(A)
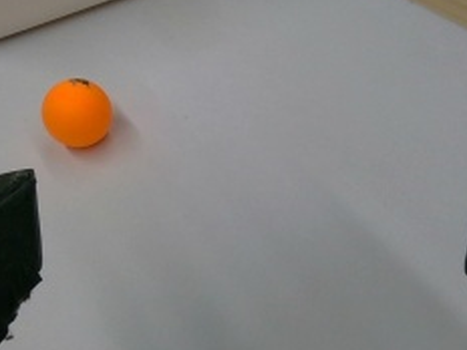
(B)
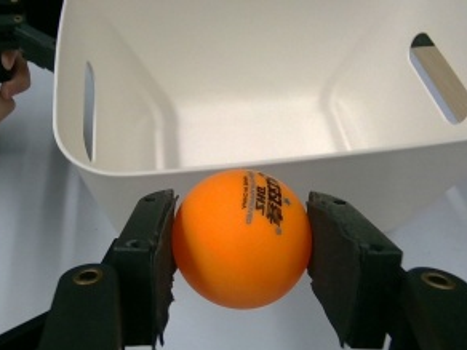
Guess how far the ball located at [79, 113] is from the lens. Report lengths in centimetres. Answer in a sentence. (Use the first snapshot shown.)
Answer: Relative to the camera, the ball located at [79, 113] sits at a depth of 24.2 cm.
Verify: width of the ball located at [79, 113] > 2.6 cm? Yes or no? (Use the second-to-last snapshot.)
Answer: yes
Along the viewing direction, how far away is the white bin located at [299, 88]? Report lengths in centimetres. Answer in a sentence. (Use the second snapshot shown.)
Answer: By my estimate, the white bin located at [299, 88] is 35.9 cm from the camera.
